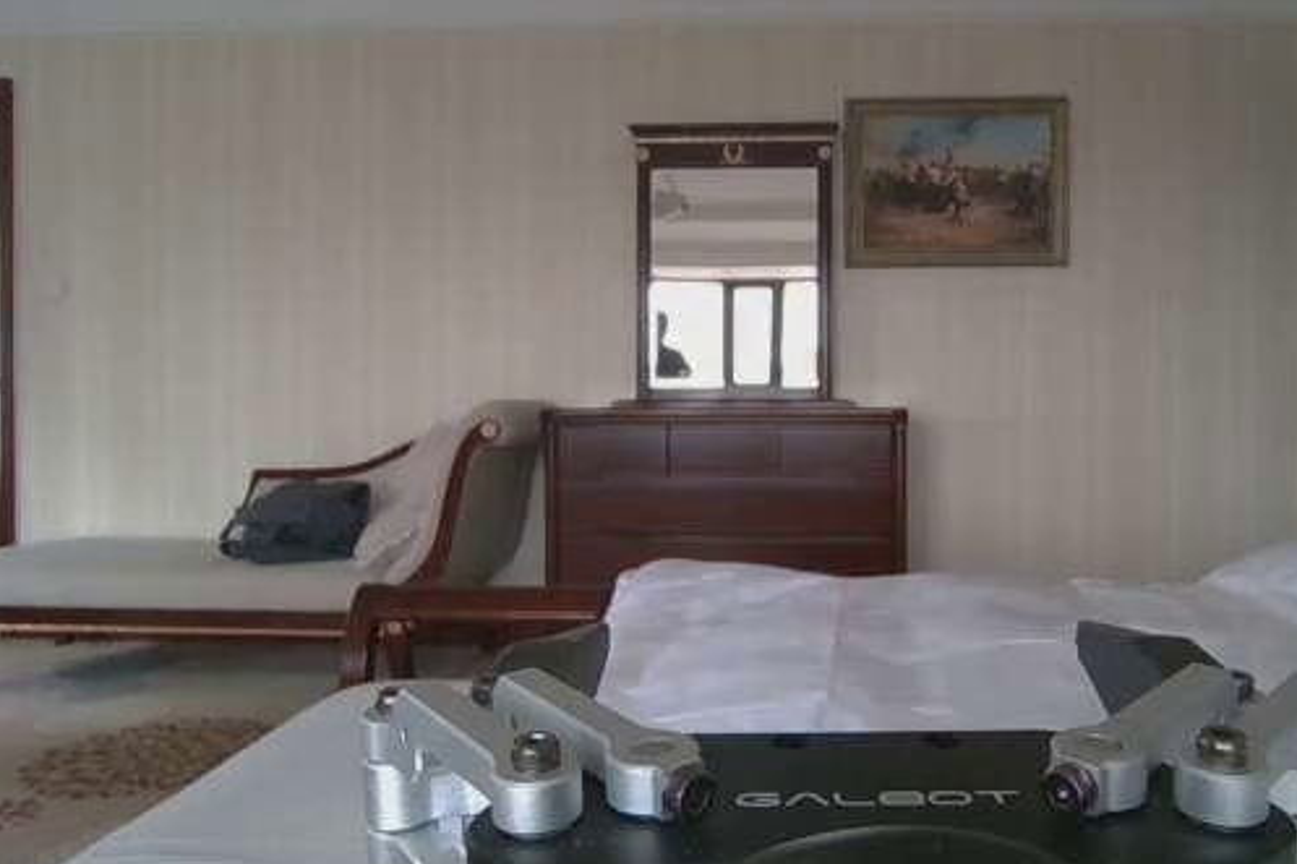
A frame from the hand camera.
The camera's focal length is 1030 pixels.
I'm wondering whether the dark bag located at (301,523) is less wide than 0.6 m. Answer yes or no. Yes
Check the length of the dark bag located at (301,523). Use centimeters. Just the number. 44
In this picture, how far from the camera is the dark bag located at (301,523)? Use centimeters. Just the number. 320
